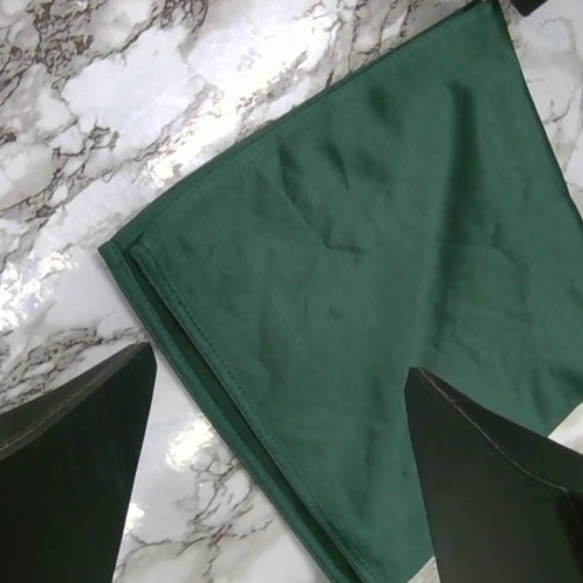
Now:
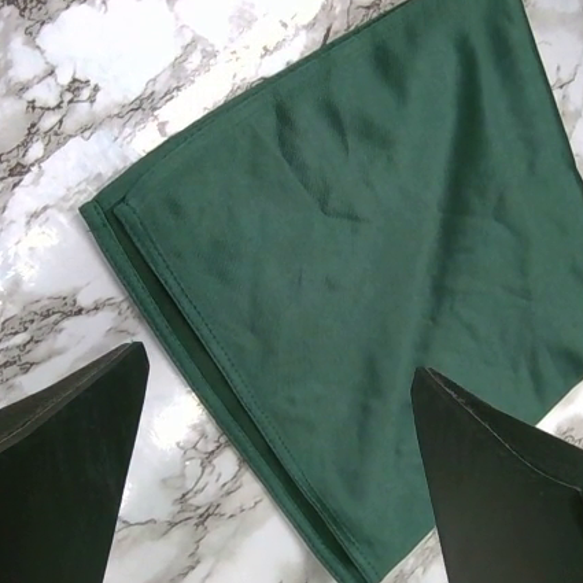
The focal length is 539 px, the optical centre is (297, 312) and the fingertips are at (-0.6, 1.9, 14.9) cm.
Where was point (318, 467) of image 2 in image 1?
[327, 489]
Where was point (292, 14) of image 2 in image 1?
[297, 62]
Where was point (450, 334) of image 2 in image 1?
[452, 358]
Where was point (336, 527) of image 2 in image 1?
[346, 548]
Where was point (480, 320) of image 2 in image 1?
[482, 344]
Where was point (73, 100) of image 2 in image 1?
[94, 147]
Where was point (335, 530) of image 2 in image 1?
[344, 550]
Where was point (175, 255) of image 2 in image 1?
[187, 291]
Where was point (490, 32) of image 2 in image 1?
[482, 71]
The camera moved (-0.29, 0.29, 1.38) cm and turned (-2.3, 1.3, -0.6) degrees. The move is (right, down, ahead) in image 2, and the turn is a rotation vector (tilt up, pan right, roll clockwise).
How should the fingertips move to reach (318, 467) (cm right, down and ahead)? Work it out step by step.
Same point in image 1: (327, 489)
Lens distortion: small
With the camera's turn undone = (327, 489) rotated by (2.3, -1.3, 0.6) degrees = (313, 465)
Shift in x = 313 - 318 = -5 px, too small to triangulate
Depth by eye ~ 27.2 cm
Right of the camera = (x - centre x) * depth / focal length = (318 - 297) * 27.2 / 539 = 1.1 cm
Down from the camera = (y - centre y) * depth / focal length = (467 - 312) * 27.2 / 539 = 7.8 cm
From the fingertips = (right, down, depth) - fingertips = (1.1, 7.8, 27.2) - (-0.6, 1.9, 14.9) = (1.7, 5.9, 12.3) cm
If I closed now, would that point be between the fingertips? no
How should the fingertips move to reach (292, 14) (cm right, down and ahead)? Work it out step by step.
Same point in image 1: (297, 62)
Lens distortion: small
With the camera's turn undone = (297, 62) rotated by (2.3, -1.3, 0.6) degrees = (287, 35)
Shift in y = 35 - 14 = 21 px
Pixels from centre = 35 - 312 = -277 px
Depth = (focal length * move down - pixels from centre * move ahead) / shift = (539 * 0.29 - (-277) * 1.38) / 21 = (156.31 - (-382.26)) / 21 = 538.57 / 21 = 25.6 cm
Right of the camera ~ -0.2 cm
Down from the camera ~ -14.3 cm
From the fingertips = (right, down, depth) - fingertips = (-0.2, -14.3, 25.6) - (-0.6, 1.9, 14.9) = (0.4, -16.2, 10.7) cm
If I closed now, would that point be between the fingertips? no
